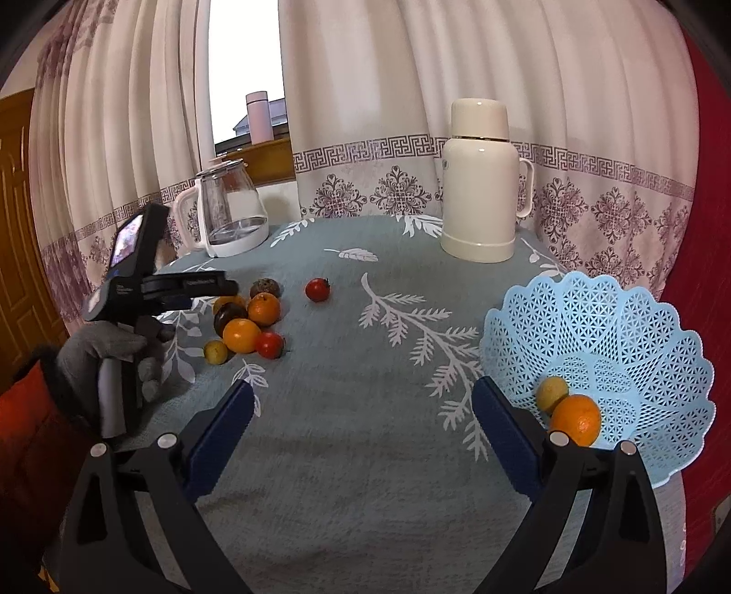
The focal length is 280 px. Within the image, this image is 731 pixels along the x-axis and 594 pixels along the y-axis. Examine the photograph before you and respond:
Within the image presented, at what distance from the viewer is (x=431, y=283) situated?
1.145 feet

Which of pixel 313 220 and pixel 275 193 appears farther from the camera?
pixel 275 193

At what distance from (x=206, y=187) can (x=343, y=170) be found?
1.053 feet

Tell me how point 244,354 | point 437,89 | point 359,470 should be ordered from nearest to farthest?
point 359,470 → point 244,354 → point 437,89

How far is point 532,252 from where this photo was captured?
1.307 ft

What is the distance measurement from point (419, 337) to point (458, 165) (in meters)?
0.254

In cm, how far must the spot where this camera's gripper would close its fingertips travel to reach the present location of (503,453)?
7.1

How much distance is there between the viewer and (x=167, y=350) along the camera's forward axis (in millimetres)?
283

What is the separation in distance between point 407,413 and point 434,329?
0.104 meters

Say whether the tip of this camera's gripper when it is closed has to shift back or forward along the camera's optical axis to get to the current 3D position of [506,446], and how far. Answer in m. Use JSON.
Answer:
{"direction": "back", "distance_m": 0.052}

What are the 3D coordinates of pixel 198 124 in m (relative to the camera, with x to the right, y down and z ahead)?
(-0.472, -0.510, 0.587)

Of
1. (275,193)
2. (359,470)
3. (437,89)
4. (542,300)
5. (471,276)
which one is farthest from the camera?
(275,193)

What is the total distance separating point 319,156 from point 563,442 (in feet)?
2.213

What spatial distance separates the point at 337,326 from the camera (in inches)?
11.64

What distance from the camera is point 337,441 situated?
0.180m

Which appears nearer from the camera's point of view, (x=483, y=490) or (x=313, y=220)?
(x=483, y=490)

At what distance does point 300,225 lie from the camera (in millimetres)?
610

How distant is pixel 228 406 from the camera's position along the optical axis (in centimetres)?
8.7

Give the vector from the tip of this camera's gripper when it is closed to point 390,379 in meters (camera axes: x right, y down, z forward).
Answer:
(0.022, 0.028, 0.095)

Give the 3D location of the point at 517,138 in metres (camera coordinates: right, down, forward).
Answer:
(0.363, -0.383, 0.504)

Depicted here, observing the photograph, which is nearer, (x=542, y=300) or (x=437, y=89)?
(x=542, y=300)

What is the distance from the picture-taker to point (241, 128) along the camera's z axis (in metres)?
0.724

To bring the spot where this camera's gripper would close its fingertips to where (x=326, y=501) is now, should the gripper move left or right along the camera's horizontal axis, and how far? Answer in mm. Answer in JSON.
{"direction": "left", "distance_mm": 23}

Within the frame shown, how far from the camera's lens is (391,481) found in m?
0.149

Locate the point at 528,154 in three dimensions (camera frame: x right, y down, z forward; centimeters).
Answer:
(39.3, -34.9, 51.4)

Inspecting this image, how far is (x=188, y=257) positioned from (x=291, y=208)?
1.008ft

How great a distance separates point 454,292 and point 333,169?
46.0cm
